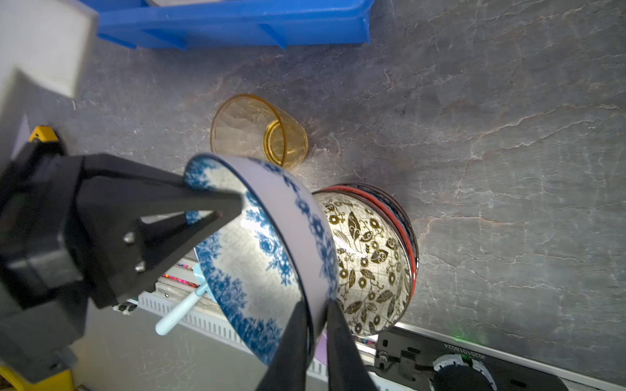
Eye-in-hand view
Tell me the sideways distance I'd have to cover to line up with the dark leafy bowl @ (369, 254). That's 4.9 cm right.
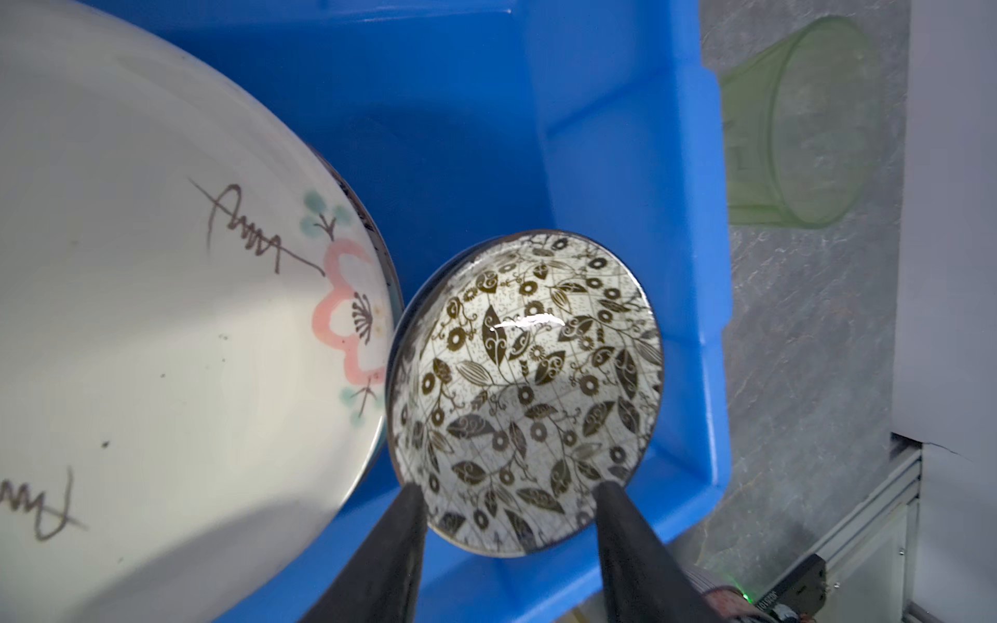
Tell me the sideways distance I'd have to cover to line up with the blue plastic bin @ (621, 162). That's 5.1 cm right.
